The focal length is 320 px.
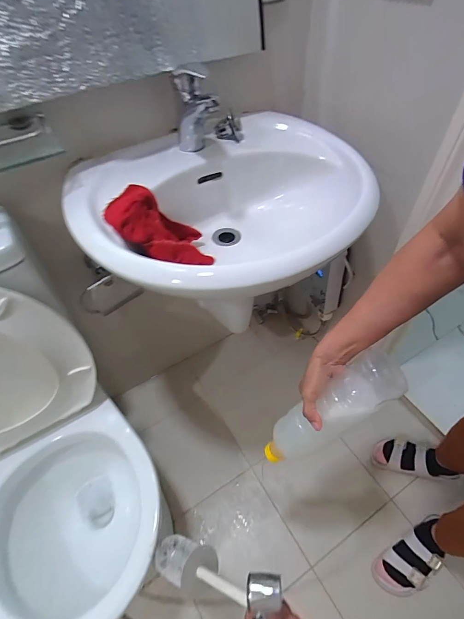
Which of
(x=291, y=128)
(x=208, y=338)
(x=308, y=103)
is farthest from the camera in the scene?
(x=208, y=338)

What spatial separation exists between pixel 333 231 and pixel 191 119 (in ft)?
1.072

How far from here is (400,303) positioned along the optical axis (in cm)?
38.9

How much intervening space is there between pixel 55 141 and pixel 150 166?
157 millimetres

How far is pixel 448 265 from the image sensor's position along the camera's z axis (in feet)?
1.159

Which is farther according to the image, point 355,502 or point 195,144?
point 355,502

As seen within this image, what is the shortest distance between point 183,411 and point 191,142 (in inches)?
32.85

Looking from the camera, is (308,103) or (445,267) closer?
(445,267)

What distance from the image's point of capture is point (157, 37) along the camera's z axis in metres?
0.528

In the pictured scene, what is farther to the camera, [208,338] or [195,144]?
[208,338]

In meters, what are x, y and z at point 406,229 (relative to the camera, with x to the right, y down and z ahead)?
(0.362, -0.163, 0.657)

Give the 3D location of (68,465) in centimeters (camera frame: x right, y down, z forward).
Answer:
(-41.6, 40.3, 82.4)

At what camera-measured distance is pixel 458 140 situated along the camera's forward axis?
50.5 centimetres

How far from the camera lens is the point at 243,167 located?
26.63 inches

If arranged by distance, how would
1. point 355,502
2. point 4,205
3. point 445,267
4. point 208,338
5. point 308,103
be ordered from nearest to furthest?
point 445,267 < point 4,205 < point 308,103 < point 355,502 < point 208,338

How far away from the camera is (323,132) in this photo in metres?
0.686

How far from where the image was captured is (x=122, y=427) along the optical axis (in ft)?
2.461

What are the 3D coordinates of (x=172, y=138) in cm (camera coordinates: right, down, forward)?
(-12.1, -35.4, 68.8)

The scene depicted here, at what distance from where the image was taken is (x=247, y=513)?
0.930 metres

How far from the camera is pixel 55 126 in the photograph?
0.546 metres

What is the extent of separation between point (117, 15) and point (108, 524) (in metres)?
1.006

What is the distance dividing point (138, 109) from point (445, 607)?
1324 mm

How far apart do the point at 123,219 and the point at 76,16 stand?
0.276 metres
